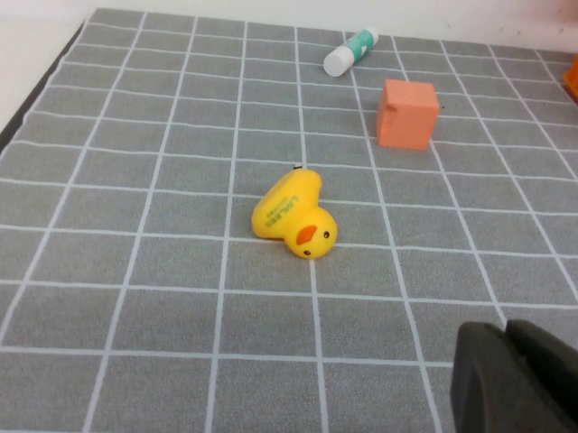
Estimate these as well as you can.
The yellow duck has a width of 0.05 metres.
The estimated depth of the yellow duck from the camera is 0.30 metres.
